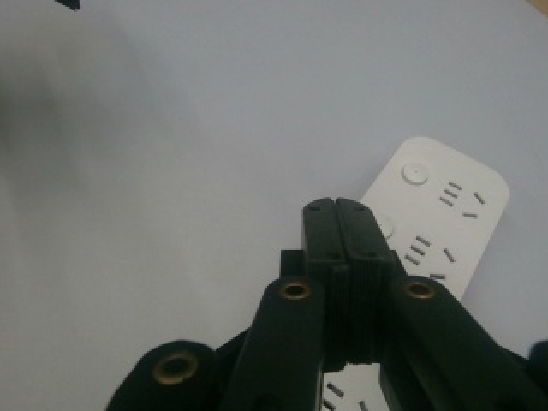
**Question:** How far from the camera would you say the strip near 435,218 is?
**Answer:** approx. 19.4 cm

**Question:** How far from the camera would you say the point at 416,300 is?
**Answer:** approx. 6.6 cm

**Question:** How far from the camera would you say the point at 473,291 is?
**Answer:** approx. 20.7 cm

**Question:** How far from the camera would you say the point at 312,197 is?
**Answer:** approx. 23.9 cm

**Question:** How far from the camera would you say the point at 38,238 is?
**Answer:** approx. 22.5 cm

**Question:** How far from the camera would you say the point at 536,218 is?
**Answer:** approx. 23.0 cm

